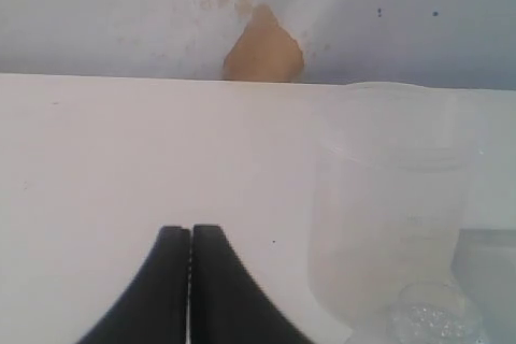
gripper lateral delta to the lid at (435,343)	0.128 meters right
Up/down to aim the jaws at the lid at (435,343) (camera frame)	down
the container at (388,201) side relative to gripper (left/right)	right
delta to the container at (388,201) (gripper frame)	0.114 meters right; 0.079 meters down; 0.161 meters forward
